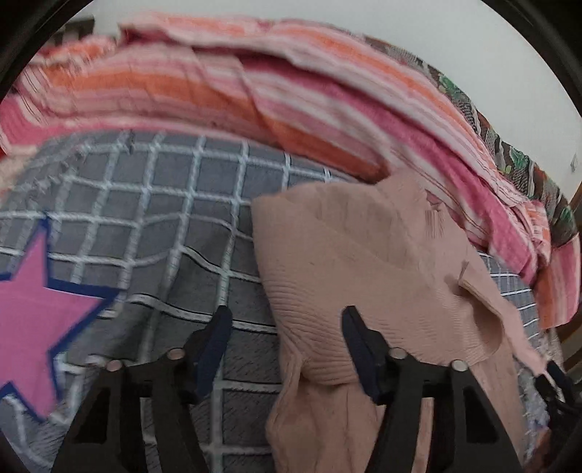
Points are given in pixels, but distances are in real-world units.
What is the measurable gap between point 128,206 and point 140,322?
0.105m

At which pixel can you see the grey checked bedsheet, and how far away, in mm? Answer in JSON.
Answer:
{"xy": [164, 218], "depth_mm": 151}

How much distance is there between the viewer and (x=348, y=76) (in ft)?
0.618

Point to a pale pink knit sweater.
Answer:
(346,255)

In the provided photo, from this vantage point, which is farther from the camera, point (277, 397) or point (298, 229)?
point (298, 229)

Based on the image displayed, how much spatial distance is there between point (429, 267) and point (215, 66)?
347mm

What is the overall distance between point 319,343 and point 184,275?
0.089 meters

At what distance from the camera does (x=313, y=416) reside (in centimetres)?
9.6

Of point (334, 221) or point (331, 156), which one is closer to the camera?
point (334, 221)

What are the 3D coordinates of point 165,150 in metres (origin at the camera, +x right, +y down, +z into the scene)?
(-0.111, -0.093, 0.166)

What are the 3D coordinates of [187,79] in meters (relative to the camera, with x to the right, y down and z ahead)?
(-0.121, -0.210, 0.191)

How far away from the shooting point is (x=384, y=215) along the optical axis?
0.209 metres

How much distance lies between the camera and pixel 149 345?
0.096m

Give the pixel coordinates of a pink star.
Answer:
[29, 309]

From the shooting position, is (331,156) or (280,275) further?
(331,156)

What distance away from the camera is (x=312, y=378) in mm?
104

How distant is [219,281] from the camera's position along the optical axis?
142 mm

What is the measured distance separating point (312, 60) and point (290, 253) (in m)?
0.217

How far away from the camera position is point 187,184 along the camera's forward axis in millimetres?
174

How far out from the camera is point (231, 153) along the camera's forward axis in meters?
0.186
